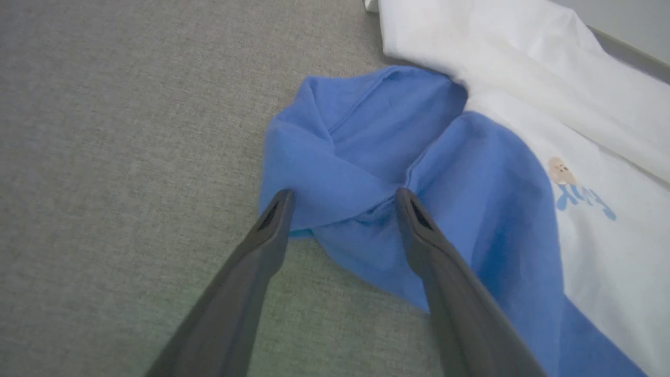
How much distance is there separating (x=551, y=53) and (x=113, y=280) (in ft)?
1.044

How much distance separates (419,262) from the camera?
82 mm

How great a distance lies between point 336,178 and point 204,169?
0.223 feet

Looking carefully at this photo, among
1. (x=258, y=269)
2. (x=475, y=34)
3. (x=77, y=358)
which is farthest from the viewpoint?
(x=475, y=34)

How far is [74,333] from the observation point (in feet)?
0.328

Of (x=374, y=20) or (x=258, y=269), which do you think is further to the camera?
(x=374, y=20)

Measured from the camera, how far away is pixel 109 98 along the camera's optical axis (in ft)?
0.432

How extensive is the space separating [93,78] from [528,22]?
11.95 inches

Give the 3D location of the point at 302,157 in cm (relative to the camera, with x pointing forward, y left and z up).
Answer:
(11.5, 1.5, 0.9)

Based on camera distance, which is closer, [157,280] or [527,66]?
[157,280]

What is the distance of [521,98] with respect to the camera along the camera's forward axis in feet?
0.530

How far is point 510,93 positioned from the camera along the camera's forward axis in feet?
0.522

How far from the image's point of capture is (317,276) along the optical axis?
12.3 centimetres

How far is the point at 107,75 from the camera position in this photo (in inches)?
5.34

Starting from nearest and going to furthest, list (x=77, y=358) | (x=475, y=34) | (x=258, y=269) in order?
(x=258, y=269) → (x=77, y=358) → (x=475, y=34)

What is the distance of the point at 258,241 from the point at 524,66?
209 millimetres

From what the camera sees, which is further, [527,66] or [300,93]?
[527,66]

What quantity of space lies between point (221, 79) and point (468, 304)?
0.514 ft

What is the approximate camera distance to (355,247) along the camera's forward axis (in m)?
0.112

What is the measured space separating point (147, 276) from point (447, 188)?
14.1 centimetres

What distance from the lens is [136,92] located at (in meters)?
0.135

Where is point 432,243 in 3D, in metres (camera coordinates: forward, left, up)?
(0.078, -0.030, -0.020)

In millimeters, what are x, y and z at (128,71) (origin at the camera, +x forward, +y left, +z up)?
(138, 115, 59)
